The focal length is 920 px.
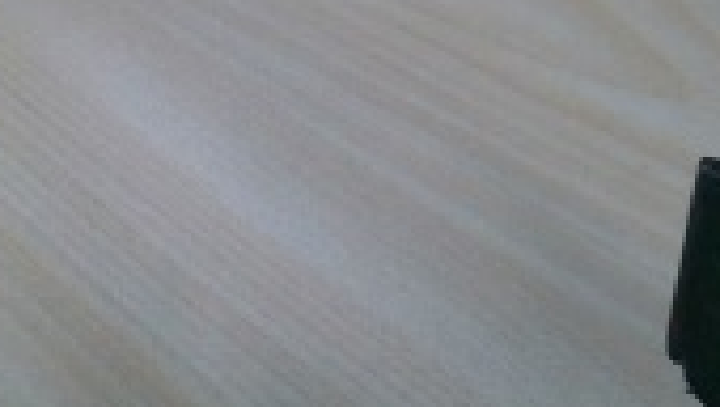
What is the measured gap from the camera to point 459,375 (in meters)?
0.151

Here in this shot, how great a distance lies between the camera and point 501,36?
0.613 feet

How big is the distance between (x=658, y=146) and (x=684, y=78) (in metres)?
0.017

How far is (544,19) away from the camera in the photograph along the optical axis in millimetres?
190

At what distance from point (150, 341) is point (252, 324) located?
1.7 cm

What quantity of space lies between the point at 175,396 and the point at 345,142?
56mm

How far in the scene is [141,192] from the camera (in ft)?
0.537

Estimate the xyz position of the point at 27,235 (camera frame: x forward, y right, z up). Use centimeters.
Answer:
(15.8, -5.9, -0.6)

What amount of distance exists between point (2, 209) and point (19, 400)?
0.036m

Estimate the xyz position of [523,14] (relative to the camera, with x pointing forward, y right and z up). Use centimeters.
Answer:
(19.0, 3.2, 3.8)

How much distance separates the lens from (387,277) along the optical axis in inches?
6.25

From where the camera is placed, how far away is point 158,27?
0.601 ft

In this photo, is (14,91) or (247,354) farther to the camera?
(14,91)

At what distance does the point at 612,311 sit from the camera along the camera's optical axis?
15.8cm

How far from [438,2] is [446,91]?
0.023 meters

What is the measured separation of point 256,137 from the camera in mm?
171

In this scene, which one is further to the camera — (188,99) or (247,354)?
(188,99)

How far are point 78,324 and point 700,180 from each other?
0.098 meters

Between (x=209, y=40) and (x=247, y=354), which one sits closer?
(x=247, y=354)

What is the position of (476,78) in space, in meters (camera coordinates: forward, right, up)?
(0.181, 0.022, 0.024)

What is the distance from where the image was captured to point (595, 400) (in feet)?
0.494
